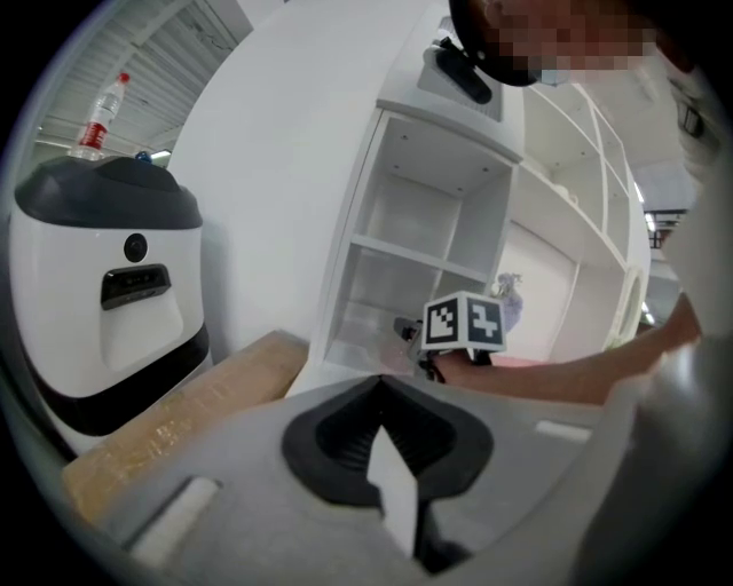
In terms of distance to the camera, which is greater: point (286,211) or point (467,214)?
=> Point (286,211)
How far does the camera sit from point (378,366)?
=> 35.4 centimeters
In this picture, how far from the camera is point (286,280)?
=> 53.1 centimeters
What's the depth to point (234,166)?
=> 45.1 centimeters
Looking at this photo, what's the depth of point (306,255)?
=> 51.4 centimeters
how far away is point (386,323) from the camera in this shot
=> 54.5 centimeters
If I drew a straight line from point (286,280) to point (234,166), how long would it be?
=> 48.9 centimeters
